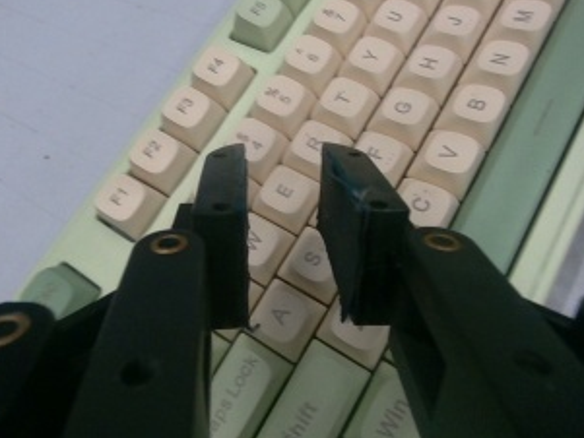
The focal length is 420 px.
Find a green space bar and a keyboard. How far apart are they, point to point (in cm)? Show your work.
Green space bar: pixel (511, 183), depth: about 11.8 cm
Keyboard: pixel (466, 74), depth: about 13.6 cm
Difference across the image: about 3.7 cm
Depth difference = 13.6 - 11.8 = 1.8 cm
Total distance = sqrt(difference across the image^2 + depth difference^2) = sqrt(3.7^2 + 1.8^2) = 4.1 cm
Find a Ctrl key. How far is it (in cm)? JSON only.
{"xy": [251, 375], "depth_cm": 11.2}
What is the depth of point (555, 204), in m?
0.119
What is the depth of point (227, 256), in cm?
8.1
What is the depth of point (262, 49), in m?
0.158
